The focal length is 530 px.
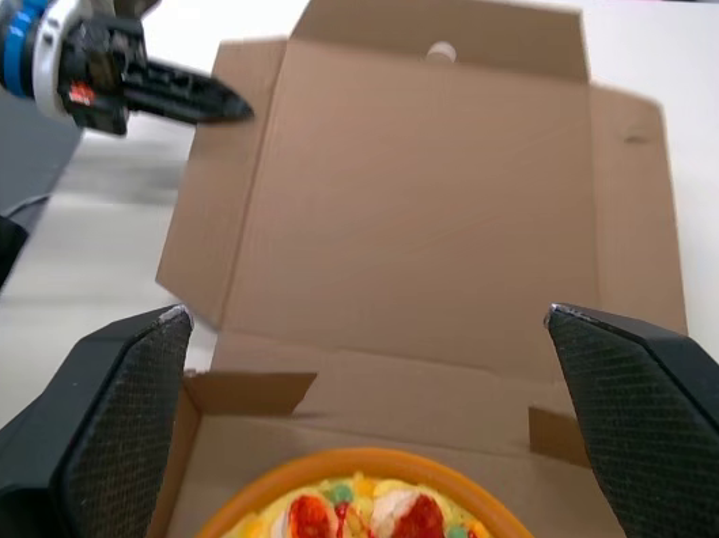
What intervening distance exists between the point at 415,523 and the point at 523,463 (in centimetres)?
7.5

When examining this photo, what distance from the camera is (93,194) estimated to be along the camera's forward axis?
14.29 inches

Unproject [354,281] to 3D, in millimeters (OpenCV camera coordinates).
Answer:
(-3, 8, 316)

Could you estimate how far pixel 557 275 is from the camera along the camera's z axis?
0.313 metres

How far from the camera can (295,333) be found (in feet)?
0.996

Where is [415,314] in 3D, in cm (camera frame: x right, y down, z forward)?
(3.2, 2.6, 31.1)

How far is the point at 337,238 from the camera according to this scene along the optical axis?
0.322m

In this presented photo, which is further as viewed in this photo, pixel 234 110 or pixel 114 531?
pixel 234 110

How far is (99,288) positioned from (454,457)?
0.226 meters

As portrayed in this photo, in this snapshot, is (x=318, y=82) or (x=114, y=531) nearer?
(x=114, y=531)

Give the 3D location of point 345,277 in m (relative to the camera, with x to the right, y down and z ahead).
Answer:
(-0.008, 0.005, 0.317)

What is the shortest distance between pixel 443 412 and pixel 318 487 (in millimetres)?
80

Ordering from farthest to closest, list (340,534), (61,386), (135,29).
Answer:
1. (135,29)
2. (340,534)
3. (61,386)

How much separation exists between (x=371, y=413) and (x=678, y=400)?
0.738 feet

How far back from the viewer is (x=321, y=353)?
29.9 cm

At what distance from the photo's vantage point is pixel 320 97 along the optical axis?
0.352 meters

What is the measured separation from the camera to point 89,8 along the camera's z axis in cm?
31.4

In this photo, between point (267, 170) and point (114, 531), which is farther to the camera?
point (267, 170)

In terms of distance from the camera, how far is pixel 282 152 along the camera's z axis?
0.337 meters

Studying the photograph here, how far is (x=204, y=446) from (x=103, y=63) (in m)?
0.223

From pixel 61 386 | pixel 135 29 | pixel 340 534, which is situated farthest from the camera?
pixel 135 29

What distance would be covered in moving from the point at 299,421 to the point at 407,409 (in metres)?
0.057

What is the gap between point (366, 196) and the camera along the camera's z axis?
0.330 meters
